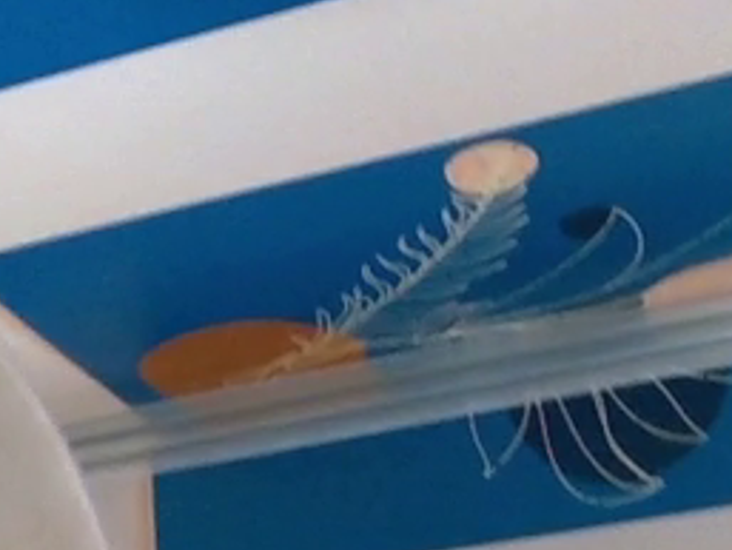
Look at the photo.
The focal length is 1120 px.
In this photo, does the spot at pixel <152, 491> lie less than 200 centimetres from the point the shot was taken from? Yes.
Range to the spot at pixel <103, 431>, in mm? I'd estimate 850 millimetres.
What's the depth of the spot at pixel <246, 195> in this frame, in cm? The depth is 60.5 centimetres.
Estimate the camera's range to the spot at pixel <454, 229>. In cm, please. The spot at pixel <454, 229> sits about 66.6 centimetres away.
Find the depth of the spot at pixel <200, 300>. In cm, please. 70.5 centimetres.
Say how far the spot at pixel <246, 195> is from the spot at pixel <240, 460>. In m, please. About 0.305 metres apart.
